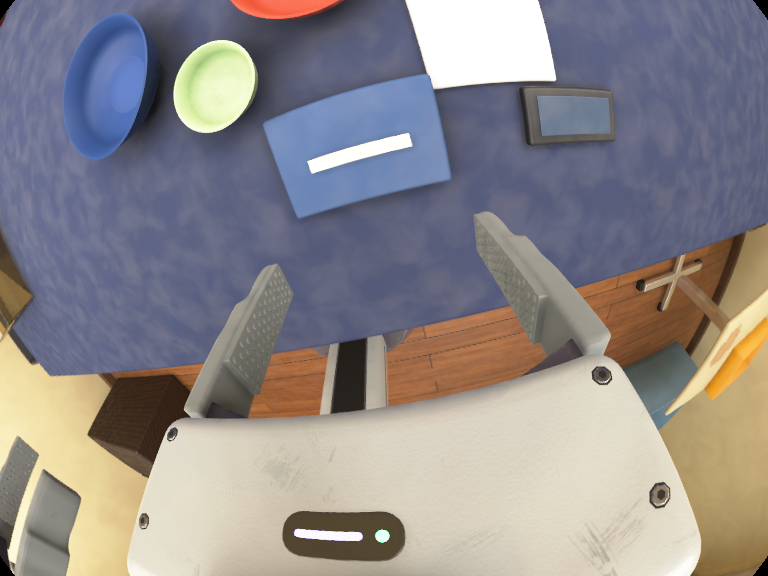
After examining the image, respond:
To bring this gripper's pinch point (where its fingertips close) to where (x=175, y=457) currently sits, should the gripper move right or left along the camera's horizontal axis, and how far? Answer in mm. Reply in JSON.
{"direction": "left", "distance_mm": 44}

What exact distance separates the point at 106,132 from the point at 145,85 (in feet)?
0.373

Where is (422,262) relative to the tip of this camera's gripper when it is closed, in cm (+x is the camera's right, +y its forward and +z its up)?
(4.6, 16.1, 1.1)

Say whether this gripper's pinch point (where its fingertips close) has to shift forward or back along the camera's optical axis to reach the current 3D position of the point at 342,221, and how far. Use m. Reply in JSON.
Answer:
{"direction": "forward", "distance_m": 0.131}

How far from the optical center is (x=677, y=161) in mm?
212

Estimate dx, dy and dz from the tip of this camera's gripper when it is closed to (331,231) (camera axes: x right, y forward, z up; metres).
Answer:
(-0.050, 0.137, 0.041)

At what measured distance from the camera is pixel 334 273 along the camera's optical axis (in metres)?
0.311

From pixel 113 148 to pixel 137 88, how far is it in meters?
0.076

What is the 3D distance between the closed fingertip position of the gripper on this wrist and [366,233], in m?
0.146

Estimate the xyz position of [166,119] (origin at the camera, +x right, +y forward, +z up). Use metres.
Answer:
(-0.228, 0.195, 0.176)

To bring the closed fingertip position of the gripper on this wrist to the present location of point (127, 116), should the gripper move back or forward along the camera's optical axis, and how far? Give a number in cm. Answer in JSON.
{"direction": "forward", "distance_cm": 2.9}

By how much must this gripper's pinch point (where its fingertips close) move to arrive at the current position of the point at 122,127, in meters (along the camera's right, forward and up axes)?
(-0.283, 0.032, 0.160)

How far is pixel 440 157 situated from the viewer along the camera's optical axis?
0.225m

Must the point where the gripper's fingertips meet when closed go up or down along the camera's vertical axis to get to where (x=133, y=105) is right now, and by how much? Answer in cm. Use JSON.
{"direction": "up", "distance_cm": 18.1}

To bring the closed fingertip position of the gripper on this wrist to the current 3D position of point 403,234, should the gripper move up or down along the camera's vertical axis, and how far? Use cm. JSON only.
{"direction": "up", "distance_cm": 3.9}

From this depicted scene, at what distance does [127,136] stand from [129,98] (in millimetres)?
71

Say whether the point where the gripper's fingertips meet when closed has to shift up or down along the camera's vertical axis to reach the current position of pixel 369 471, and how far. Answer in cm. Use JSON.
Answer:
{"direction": "down", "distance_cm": 4.5}

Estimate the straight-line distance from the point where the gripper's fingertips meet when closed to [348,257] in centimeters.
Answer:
16.0

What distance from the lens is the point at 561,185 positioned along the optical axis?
9.93 inches

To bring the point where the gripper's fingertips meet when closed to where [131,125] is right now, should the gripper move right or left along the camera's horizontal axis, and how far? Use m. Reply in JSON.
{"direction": "left", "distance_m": 0.226}
